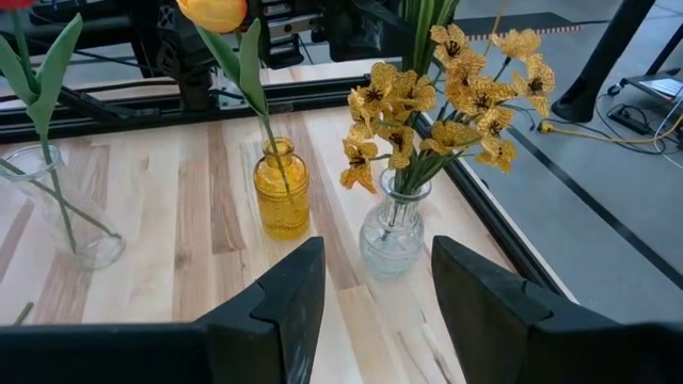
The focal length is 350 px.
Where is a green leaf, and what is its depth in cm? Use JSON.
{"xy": [53, 68], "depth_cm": 26.2}
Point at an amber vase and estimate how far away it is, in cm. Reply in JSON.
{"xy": [283, 207], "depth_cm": 40.2}
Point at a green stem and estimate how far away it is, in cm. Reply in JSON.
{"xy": [38, 185], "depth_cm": 32.0}
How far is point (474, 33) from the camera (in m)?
3.44
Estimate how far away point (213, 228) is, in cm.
45.2
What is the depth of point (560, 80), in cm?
288.0
